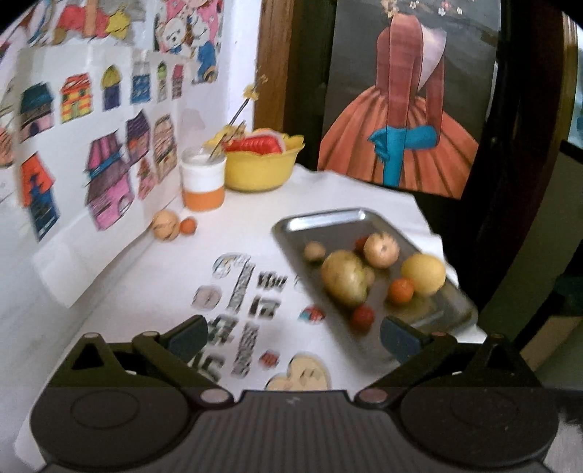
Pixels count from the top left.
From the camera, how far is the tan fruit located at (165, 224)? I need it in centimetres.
37.6 cm
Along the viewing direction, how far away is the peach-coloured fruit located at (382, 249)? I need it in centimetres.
37.4 cm
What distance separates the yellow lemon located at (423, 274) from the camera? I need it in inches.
12.8 in
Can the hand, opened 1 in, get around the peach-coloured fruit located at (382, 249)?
No
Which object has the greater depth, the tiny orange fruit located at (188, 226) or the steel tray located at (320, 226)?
The steel tray
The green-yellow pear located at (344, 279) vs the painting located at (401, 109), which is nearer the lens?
The green-yellow pear
